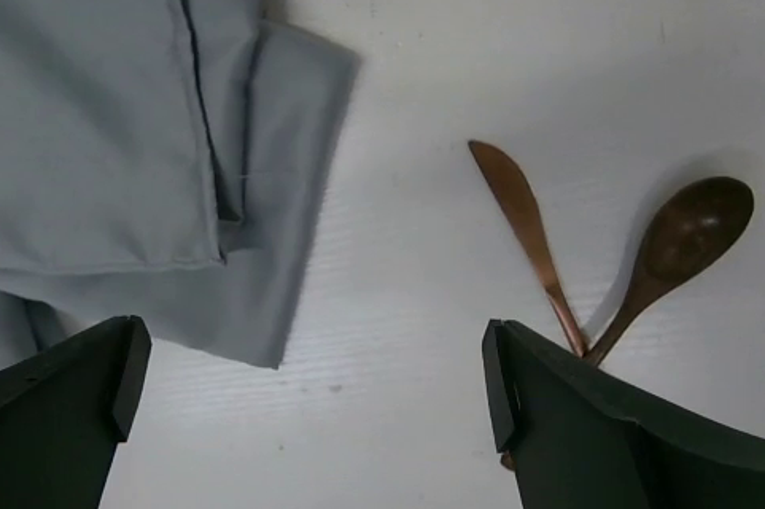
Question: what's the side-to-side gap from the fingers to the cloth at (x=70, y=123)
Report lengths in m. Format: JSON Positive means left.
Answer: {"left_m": 0.106}

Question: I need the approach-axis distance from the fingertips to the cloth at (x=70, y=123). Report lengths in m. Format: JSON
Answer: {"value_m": 0.126}

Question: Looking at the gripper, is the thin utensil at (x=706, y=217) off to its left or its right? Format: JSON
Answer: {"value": "right"}

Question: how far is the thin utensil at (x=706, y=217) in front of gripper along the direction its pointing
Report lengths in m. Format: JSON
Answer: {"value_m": 0.087}

